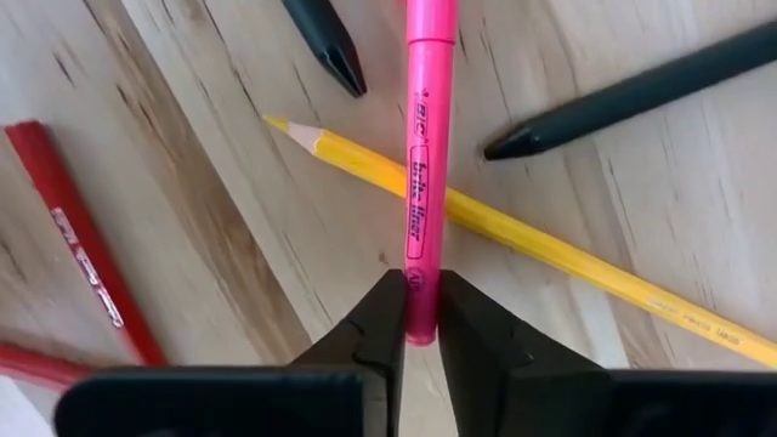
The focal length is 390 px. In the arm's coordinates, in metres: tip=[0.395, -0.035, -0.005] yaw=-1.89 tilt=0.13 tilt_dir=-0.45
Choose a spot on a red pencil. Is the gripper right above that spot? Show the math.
Red pencil: at (28, 137)
Spot straight below the gripper: (425, 281)
Offset right in the image ~ -0.101 m
Offset up in the image ~ 0.042 m
Image right, in the arm's axes = (cos(yaw), sin(yaw)) = (cos(-1.89), sin(-1.89)) = (-0.314, -0.949)
Image up, in the arm's axes = (-sin(yaw), cos(yaw)) = (0.949, -0.314)
Move = offset right * image right + offset up * image up = -0.101 * (-0.314, -0.949) + 0.042 * (0.949, -0.314) = (0.072, 0.083) m
Goal = tip + move = (0.395, -0.035) + (0.072, 0.083) = (0.467, 0.048) m
Length of the move = sqrt(0.072**2 + 0.083**2) = 0.110 m
Lined up (within 0.02 m)? 0.110 >= 0.02, so no
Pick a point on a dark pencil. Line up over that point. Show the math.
Dark pencil: at (741, 54)
Spot straight below the gripper: (425, 281)
Offset right in the image ~ 0.078 m
Offset up in the image ~ 0.061 m
Image right, in the arm's axes = (cos(yaw), sin(yaw)) = (cos(-1.89), sin(-1.89)) = (-0.314, -0.949)
Image up, in the arm's axes = (-sin(yaw), cos(yaw)) = (0.949, -0.314)
Move = offset right * image right + offset up * image up = 0.078 * (-0.314, -0.949) + 0.061 * (0.949, -0.314) = (0.033, -0.093) m
Goal = tip + move = (0.395, -0.035) + (0.033, -0.093) = (0.428, -0.128) m
Length of the move = sqrt(0.033**2 + (-0.093)**2) = 0.099 m
Lined up already (within 0.02 m)? 0.099 >= 0.02, so no
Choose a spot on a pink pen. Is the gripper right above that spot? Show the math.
Pink pen: at (432, 56)
Spot straight below the gripper: (425, 281)
Offset right in the image ~ 0.000 m
Offset up in the image ~ 0.059 m
Image right, in the arm's axes = (cos(yaw), sin(yaw)) = (cos(-1.89), sin(-1.89)) = (-0.314, -0.949)
Image up, in the arm's axes = (-sin(yaw), cos(yaw)) = (0.949, -0.314)
Move = offset right * image right + offset up * image up = 0.000 * (-0.314, -0.949) + 0.059 * (0.949, -0.314) = (0.056, -0.019) m
Goal = tip + move = (0.395, -0.035) + (0.056, -0.019) = (0.451, -0.054) m
Length of the move = sqrt(0.056**2 + (-0.019)**2) = 0.059 m
Lined up (within 0.02 m)? 0.059 >= 0.02, so no
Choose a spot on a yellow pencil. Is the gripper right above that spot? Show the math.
Yellow pencil: at (330, 147)
Spot straight below the gripper: (425, 281)
Offset right in the image ~ -0.026 m
Offset up in the image ~ 0.039 m
Image right, in the arm's axes = (cos(yaw), sin(yaw)) = (cos(-1.89), sin(-1.89)) = (-0.314, -0.949)
Image up, in the arm's axes = (-sin(yaw), cos(yaw)) = (0.949, -0.314)
Move = offset right * image right + offset up * image up = -0.026 * (-0.314, -0.949) + 0.039 * (0.949, -0.314) = (0.045, 0.012) m
Goal = tip + move = (0.395, -0.035) + (0.045, 0.012) = (0.440, -0.023) m
Length of the move = sqrt(0.045**2 + 0.012**2) = 0.047 m
Lined up (within 0.02 m)? 0.047 >= 0.02, so no
